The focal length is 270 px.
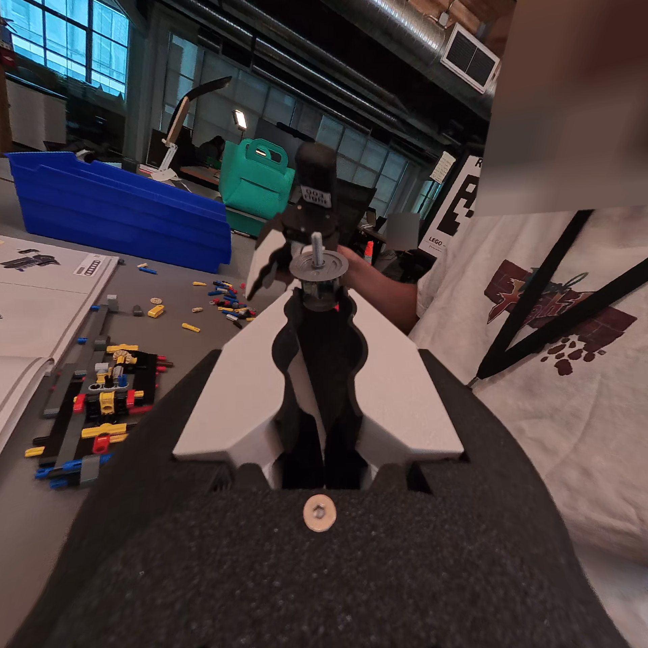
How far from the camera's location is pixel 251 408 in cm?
7.4

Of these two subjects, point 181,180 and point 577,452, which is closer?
point 577,452

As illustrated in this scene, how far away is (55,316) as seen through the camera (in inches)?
10.58

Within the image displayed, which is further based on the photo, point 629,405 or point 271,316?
point 629,405

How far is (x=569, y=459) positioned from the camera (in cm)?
23.7

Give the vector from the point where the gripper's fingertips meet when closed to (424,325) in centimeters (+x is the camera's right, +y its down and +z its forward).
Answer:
(14.9, 1.7, 25.0)

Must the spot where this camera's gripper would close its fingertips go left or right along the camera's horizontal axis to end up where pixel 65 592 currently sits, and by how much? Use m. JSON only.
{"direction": "left", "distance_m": 0.041}

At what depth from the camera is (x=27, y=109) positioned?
3468 millimetres

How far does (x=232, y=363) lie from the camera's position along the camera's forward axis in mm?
89

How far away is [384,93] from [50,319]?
20.030 ft

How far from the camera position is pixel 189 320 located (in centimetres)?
35.5

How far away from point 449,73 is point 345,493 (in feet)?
14.660

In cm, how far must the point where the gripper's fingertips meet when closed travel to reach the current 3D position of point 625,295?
26.0

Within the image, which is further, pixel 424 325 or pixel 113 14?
pixel 113 14

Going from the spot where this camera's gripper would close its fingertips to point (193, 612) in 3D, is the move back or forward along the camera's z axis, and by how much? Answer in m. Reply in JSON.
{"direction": "back", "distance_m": 0.114}

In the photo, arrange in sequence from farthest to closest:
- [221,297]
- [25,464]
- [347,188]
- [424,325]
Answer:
[347,188]
[221,297]
[424,325]
[25,464]

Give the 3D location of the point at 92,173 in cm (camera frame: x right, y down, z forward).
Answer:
(-45.2, -29.3, 53.1)

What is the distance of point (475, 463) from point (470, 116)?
653.5 centimetres

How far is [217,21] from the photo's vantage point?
14.722 ft

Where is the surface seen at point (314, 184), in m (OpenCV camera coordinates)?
(-0.011, -0.166, 0.323)

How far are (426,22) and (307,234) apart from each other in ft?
13.206

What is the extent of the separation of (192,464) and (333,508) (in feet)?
0.109

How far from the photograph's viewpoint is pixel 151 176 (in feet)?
4.055

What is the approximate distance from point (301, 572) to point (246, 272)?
59.0 cm

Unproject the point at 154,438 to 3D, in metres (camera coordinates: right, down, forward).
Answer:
(-0.041, 0.028, 0.066)

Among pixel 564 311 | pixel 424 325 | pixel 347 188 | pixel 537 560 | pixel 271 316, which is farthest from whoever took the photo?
pixel 347 188

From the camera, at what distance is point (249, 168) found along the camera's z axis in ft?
4.002
